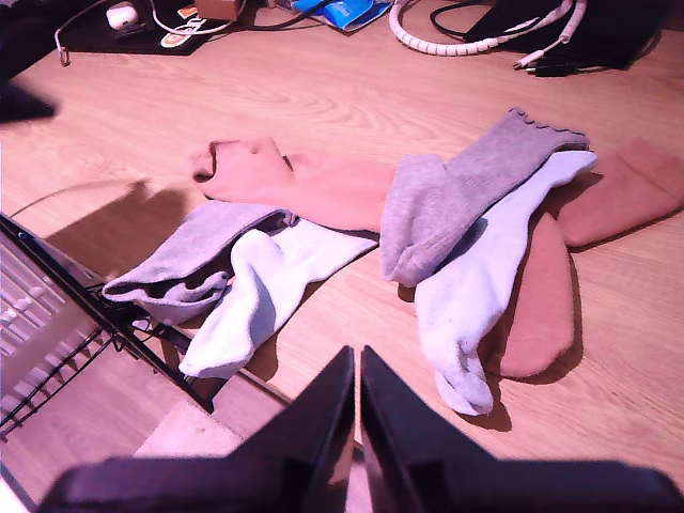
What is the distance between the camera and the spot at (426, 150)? Around 456 mm.
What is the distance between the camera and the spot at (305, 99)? Around 555 mm.
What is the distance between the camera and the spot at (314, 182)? Around 459 mm.
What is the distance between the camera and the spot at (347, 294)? Around 367 mm.
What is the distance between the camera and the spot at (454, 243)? Around 337 mm.
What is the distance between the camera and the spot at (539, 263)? Around 320 mm.
